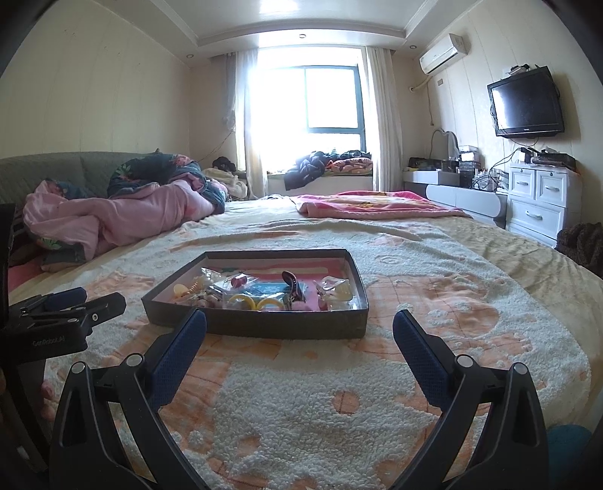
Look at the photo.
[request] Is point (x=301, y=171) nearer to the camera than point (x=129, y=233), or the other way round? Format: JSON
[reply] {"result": "point (x=129, y=233)"}
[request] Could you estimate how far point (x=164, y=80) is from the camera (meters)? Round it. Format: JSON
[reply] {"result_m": 1.95}
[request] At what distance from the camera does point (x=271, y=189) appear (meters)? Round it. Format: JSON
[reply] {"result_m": 2.95}
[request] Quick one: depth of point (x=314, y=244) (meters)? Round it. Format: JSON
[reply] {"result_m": 0.62}
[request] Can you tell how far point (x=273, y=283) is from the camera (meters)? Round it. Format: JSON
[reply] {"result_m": 0.40}
